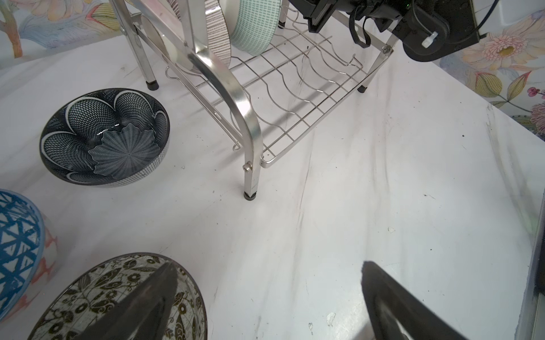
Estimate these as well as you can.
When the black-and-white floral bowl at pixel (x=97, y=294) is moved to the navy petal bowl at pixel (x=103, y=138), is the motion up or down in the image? Up
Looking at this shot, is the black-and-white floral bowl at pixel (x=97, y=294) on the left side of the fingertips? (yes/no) Yes
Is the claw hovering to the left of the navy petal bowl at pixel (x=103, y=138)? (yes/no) No
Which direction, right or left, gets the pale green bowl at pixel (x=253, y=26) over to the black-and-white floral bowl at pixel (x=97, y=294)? Left
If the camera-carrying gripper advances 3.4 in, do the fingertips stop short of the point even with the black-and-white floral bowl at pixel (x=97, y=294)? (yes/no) No
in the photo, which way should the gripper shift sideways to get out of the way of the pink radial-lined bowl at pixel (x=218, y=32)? Right
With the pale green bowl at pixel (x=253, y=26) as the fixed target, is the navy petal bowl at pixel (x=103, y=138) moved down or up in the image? Up
